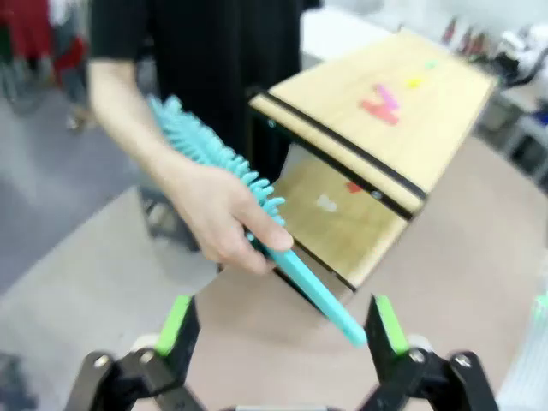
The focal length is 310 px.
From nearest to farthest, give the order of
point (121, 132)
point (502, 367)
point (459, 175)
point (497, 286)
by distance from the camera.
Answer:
1. point (121, 132)
2. point (502, 367)
3. point (497, 286)
4. point (459, 175)

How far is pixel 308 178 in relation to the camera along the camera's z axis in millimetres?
495

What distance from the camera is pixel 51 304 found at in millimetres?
1297

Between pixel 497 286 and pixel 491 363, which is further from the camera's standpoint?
pixel 497 286

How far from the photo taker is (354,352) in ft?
1.62

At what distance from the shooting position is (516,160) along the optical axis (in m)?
1.88

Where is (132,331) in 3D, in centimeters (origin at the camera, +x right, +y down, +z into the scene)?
(-69.5, 57.3, 128.6)

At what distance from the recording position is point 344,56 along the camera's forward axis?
39.2cm

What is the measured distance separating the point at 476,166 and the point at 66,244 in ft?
6.53

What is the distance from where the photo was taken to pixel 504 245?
0.64 meters

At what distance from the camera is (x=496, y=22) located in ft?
5.47

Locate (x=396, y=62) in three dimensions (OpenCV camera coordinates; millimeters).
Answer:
(171, -217, 398)

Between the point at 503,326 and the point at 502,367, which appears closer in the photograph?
the point at 502,367

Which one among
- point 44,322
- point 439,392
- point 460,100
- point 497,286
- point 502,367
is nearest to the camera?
point 439,392

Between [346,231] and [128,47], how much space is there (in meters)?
0.43

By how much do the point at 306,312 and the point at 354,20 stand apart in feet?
4.94

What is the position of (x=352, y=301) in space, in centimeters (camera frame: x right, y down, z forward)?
(13.6, 16.8, 54.9)

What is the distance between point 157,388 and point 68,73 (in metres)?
2.35

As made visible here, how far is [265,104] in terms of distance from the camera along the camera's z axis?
312 millimetres

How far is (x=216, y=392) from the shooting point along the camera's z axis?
44.2cm

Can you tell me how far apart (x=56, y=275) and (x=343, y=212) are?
1.67 m

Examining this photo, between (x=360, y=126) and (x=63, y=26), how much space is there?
2.06 meters

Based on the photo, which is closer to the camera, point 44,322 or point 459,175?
point 459,175
